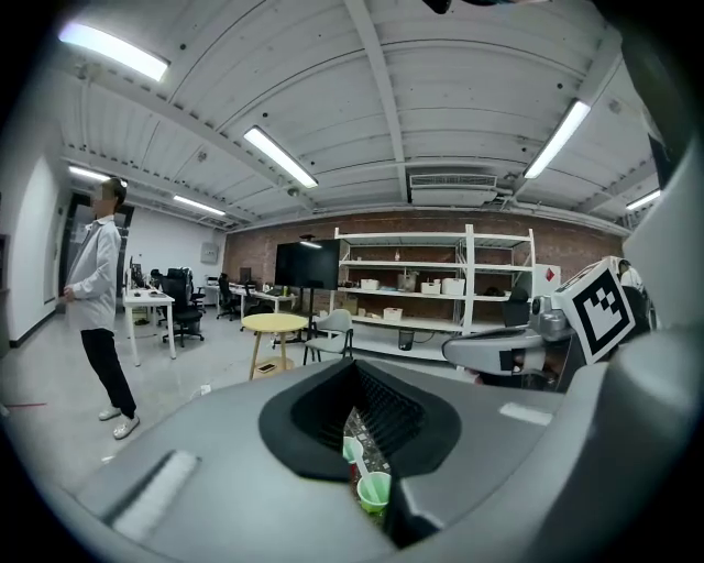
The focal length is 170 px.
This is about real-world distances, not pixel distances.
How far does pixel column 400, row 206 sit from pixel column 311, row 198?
Approx. 1.91 meters

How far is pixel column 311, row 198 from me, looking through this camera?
Approx. 3.40 meters

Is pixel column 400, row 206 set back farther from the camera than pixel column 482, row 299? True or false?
True

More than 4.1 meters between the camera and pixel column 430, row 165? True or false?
False

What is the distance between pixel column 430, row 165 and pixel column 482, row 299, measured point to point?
Approx. 2.07 meters

